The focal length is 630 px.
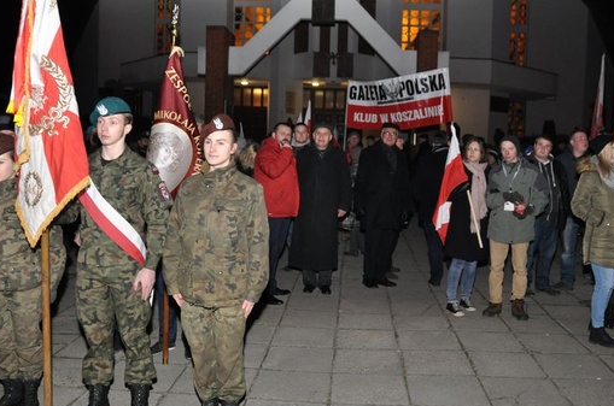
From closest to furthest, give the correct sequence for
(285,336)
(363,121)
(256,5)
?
(285,336)
(363,121)
(256,5)

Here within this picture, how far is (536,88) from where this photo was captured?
81.7 ft

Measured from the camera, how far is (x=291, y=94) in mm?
24317

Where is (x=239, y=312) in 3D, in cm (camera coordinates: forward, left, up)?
(412, 43, -71)

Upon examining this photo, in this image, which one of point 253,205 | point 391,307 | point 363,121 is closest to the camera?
point 253,205

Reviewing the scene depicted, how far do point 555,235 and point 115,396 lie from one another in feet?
20.8

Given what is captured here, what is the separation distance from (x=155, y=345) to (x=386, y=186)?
4007 millimetres

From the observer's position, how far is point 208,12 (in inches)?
930

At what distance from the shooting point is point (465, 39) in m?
23.3

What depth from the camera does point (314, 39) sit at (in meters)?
23.3

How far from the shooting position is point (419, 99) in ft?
34.2

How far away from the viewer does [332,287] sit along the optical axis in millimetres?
8987

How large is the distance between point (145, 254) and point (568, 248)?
6.74 metres

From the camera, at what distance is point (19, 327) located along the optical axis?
455 centimetres

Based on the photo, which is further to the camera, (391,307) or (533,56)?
(533,56)

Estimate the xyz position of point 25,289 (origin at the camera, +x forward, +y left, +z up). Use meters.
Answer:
(4.55, 1.98, -0.61)

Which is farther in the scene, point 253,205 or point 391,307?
point 391,307

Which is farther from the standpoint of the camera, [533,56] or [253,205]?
[533,56]

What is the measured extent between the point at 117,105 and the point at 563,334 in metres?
5.19

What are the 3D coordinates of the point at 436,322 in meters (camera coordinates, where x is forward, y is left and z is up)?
(7.23, -1.48, -1.37)

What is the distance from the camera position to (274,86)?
2438 centimetres

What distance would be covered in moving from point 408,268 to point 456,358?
4403 mm

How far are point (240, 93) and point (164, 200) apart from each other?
21.5 metres
